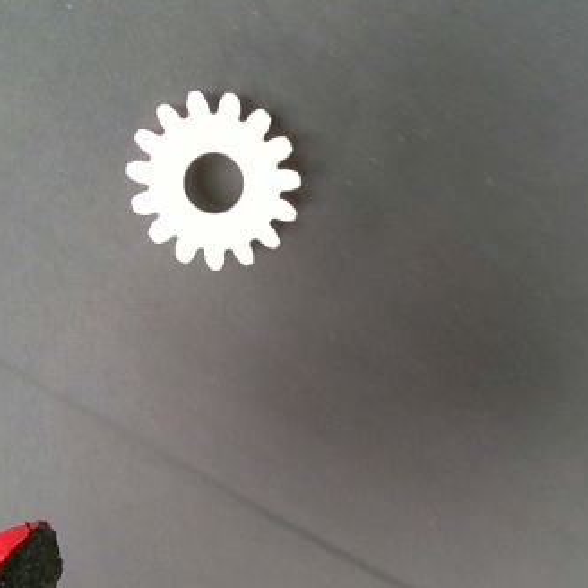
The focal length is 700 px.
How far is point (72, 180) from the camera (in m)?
0.190
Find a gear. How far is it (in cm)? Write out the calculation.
Pixel: (205, 131)
Edges: (201, 249), (227, 93)
Size in pixels = √((227 − 201)² + (249 − 93)²) = 158 px
Physical size ≈ 3.7 cm
Distance from the camera = focal length × physical size / size in pixels = 700 × 3.7 / 158 = 16.4 cm
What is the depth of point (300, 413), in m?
0.218
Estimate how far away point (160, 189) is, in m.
0.167
